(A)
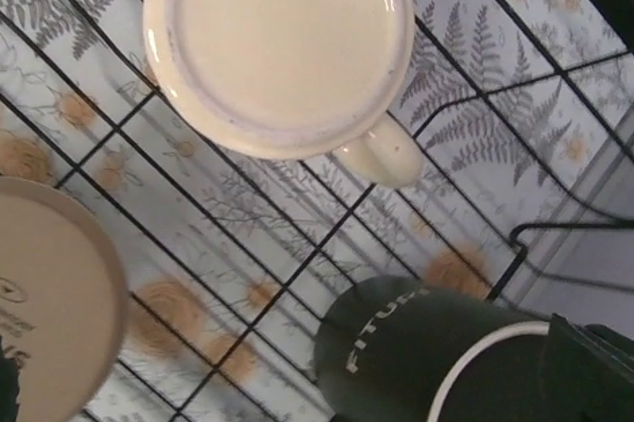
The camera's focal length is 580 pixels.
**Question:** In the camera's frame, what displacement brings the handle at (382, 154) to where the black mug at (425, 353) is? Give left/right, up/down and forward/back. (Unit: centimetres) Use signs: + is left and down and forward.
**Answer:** [-1.2, 7.3, -2.5]

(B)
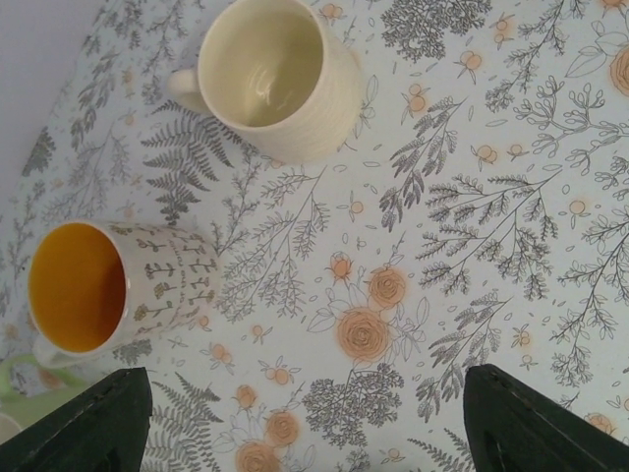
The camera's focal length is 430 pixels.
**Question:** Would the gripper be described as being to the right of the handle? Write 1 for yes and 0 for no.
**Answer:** 1

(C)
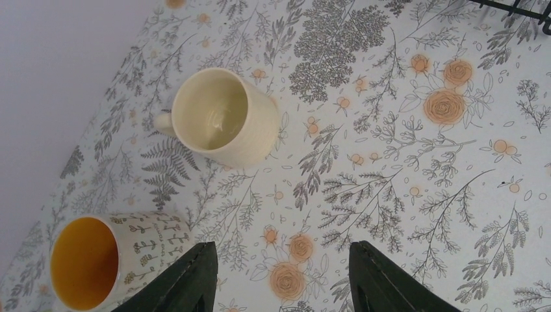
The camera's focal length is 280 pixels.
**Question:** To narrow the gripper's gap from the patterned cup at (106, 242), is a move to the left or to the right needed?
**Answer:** left

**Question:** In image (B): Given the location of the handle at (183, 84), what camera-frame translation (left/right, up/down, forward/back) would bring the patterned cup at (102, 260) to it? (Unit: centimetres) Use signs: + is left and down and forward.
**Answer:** [-6.6, -12.5, -2.0]

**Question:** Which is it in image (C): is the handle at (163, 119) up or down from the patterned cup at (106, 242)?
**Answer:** up

